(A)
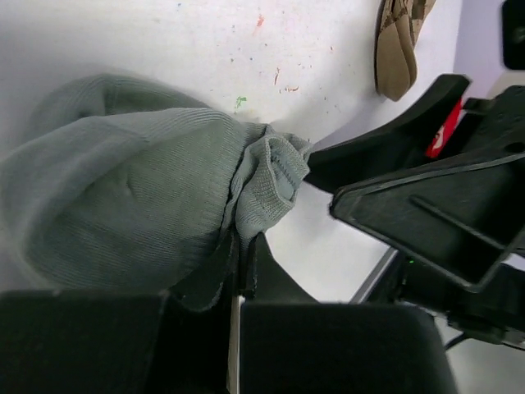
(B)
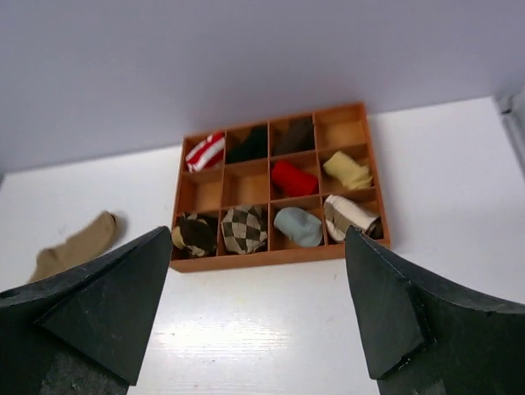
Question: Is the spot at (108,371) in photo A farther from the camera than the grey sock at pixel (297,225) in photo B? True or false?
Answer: False.

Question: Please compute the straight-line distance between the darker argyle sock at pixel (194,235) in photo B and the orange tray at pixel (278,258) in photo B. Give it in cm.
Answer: About 14 cm.

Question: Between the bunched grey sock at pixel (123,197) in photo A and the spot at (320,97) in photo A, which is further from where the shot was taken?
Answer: The spot at (320,97) in photo A.

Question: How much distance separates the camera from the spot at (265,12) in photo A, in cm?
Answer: About 15 cm.

